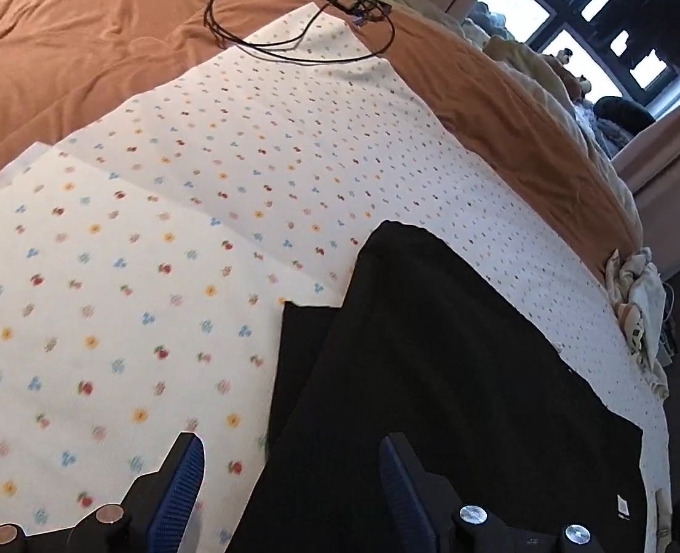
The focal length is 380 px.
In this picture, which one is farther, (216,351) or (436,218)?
(436,218)

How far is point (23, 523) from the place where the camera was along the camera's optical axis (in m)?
0.092

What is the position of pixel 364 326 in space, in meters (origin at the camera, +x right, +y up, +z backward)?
(0.017, -0.033, -0.251)

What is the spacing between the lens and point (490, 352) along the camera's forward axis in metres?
0.299

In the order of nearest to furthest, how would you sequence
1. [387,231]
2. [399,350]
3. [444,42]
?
[399,350] < [387,231] < [444,42]

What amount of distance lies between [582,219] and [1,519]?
1.035 m

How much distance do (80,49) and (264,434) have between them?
466 millimetres

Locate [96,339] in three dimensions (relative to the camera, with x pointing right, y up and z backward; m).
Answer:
(-0.123, -0.028, -0.162)

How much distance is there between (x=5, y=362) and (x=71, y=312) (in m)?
0.046

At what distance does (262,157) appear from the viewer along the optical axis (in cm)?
33.3

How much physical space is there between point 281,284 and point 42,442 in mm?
176

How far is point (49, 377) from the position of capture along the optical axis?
0.452 ft

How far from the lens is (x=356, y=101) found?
1.728 ft

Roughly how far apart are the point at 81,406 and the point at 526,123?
0.837m

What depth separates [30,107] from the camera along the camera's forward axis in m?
0.232

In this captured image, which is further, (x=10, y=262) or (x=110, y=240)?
(x=110, y=240)

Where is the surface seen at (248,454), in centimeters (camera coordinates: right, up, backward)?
(-4.6, -9.0, -17.3)

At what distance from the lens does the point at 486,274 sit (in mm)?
426

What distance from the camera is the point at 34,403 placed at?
0.127 metres

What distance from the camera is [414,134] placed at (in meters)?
0.555

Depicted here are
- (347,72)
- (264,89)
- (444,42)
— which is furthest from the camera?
(444,42)

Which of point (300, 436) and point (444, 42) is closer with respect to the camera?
point (300, 436)

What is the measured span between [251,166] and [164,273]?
0.146m
